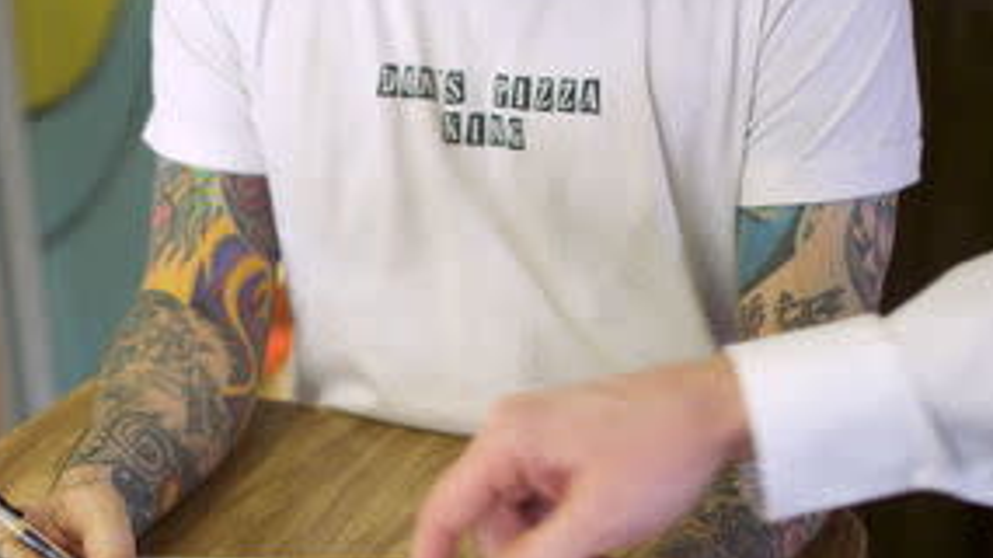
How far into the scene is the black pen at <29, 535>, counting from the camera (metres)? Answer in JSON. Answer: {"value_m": 1.143}
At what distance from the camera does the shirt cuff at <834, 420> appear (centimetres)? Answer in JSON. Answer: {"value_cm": 97.2}
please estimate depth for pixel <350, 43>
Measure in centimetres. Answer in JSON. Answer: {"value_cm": 135.1}
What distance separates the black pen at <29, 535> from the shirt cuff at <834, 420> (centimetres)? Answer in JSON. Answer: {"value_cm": 40.7}
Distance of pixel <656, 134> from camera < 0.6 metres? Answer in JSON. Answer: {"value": false}
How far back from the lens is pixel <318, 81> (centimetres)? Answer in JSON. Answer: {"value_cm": 136.1}
